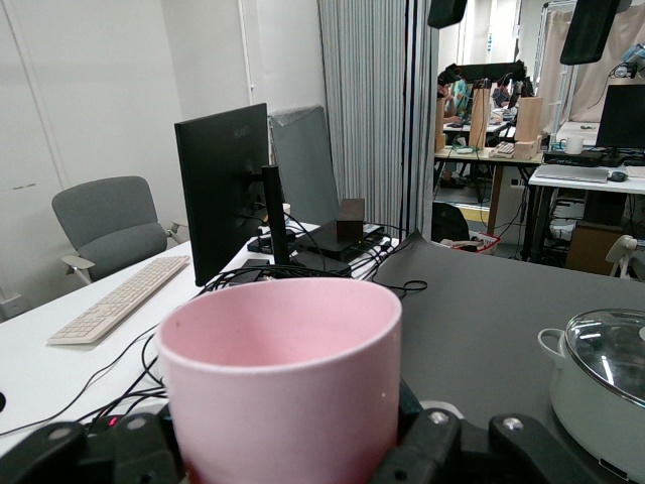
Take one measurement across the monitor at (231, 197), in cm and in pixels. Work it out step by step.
Physical size ~ 30.9 cm
Edges: (220, 113), (238, 249)
Apparent size = sqrt((238 - 220)**2 + (249 - 113)**2) = 137 px
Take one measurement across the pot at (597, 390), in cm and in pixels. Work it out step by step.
Physical size ~ 20.8 cm
Edges: (591, 312), (591, 453)
Apparent size = 453 - 312 = 141 px
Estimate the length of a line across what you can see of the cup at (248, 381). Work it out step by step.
Physical size ~ 6.3 cm
Edges: (164, 381), (398, 381)
Apparent size = 398 - 164 = 234 px
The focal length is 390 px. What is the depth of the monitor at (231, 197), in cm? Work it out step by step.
Distance = focal length * physical size / apparent size = 390 * 30.9 / 137 = 88.0 cm
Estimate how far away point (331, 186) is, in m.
2.788
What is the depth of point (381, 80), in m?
2.312
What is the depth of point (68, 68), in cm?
194.8
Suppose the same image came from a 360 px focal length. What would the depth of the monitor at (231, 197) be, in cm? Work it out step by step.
Distance = focal length * physical size / apparent size = 360 * 30.9 / 137 = 81.2 cm
